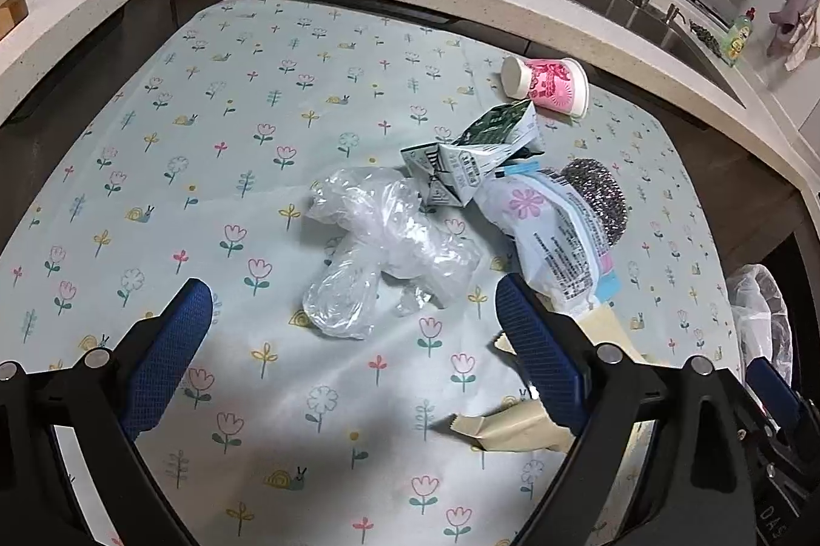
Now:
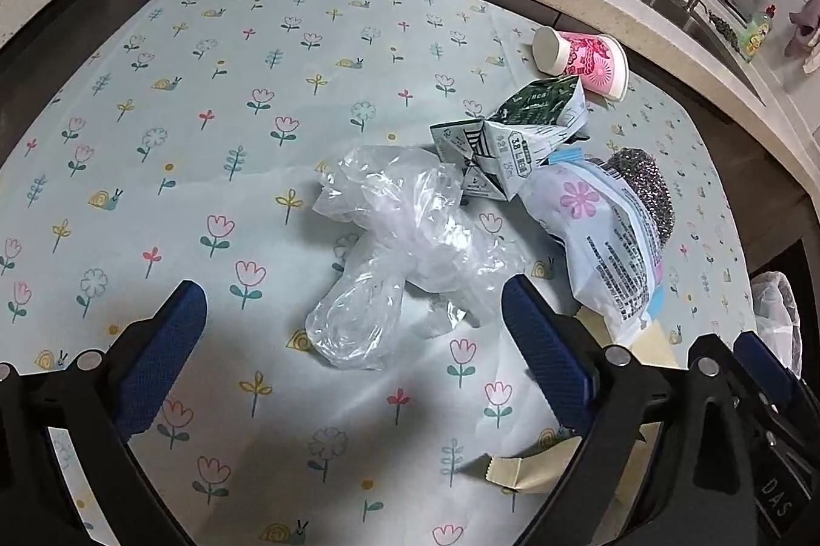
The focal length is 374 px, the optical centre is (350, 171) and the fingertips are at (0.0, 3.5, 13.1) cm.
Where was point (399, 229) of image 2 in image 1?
[372, 229]
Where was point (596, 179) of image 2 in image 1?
[542, 186]
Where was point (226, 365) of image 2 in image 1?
[240, 339]
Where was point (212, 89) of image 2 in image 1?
[224, 124]
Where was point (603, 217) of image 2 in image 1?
[547, 217]
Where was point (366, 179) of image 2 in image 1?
[346, 191]
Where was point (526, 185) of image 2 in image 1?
[479, 194]
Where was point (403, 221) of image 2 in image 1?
[375, 223]
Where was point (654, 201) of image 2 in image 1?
[603, 203]
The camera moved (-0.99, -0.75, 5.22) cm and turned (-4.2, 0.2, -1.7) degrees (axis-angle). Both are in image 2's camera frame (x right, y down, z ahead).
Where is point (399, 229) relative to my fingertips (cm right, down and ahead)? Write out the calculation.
Same point in image 1: (372, 229)
Lens distortion: small
Without the rotation = (372, 229) rotated by (4.2, -0.2, 1.7) degrees = (369, 202)
Parallax in x = 369 − 399 = -30 px
Pixels from centre = 369 − 350 = 19 px
Depth = (focal length × move right − pixels from centre × move ahead) / parallax = (374 × (-0.99) − 19 × 5.22) / (-30) = (-370.26 − 99.18) / (-30) = -469.44 / (-30) = 15.6 cm
Right of the camera = (x − centre x) × depth / focal length = (399 − 350) × 15.6 / 374 = 2.0 cm
Down from the camera = (y − centre y) × depth / focal length = (229 − 171) × 15.6 / 374 = 2.4 cm
From the fingertips = (right, down, depth) − fingertips = (2.0, 2.4, 15.6) − (0.0, 3.5, 13.1) = (2.0, -1.1, 2.5) cm
Is that point where the fingertips would close? no
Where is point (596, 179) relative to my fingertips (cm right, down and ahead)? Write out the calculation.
Same point in image 1: (542, 186)
Lens distortion: too large to triangulate
Estimated depth ≈ 17.7 cm
Right of the camera ≈ 13.8 cm
Down from the camera ≈ 0.4 cm
From the fingertips = (right, down, depth) − fingertips = (13.8, 0.4, 17.7) − (0.0, 3.5, 13.1) = (13.8, -3.1, 4.6) cm
Is that point where the fingertips would close? no
